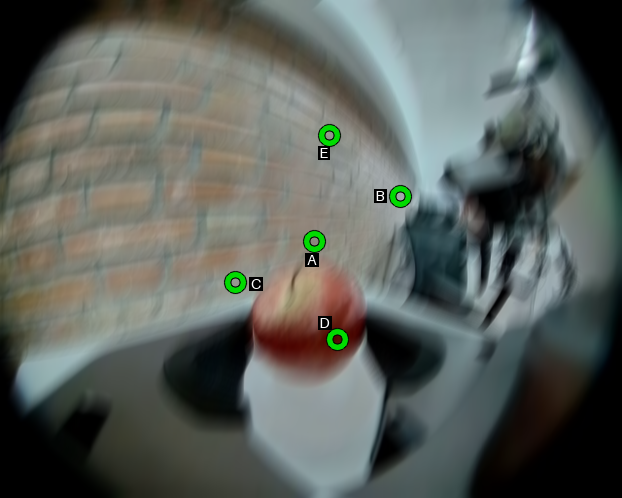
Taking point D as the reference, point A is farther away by 38.7 cm.
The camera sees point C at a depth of 27.6 cm.
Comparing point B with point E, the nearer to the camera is point E.
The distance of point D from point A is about 39.0 cm.
